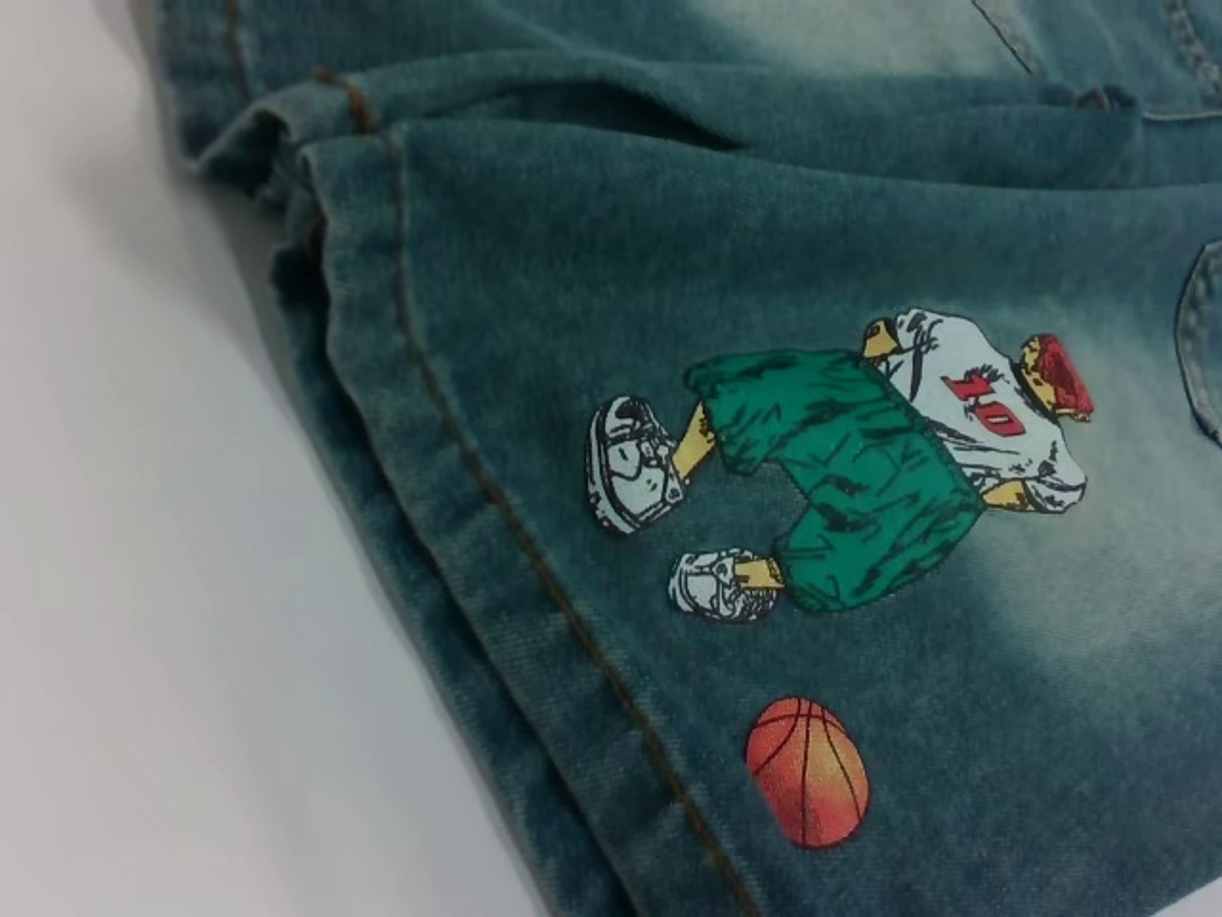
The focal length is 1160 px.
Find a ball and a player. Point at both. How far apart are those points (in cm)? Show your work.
Ball: pixel (804, 763), depth ≈ 21.6 cm
Player: pixel (913, 434), depth ≈ 26.3 cm
Difference in the image plane ≈ 7.0 cm
Depth difference = 26.3 - 21.6 = 4.7 cm
Distance = √(difference in the image plane² + depth difference²) = √(7.0² + 4.7²) = 8.4 cm
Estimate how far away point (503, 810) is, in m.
0.19
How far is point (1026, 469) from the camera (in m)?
0.28
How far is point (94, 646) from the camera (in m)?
0.17
